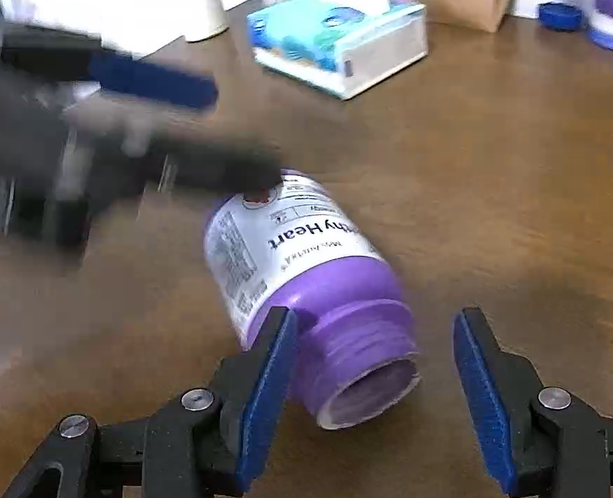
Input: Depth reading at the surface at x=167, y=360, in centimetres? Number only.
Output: 20.4
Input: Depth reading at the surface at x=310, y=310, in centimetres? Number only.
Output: 12.5
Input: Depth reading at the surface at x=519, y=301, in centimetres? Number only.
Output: 18.0
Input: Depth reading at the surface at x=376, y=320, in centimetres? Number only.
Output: 12.7
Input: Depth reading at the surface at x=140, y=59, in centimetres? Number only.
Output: 16.0
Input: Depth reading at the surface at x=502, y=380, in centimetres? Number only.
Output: 8.0
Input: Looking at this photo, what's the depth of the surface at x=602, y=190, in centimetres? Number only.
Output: 20.8
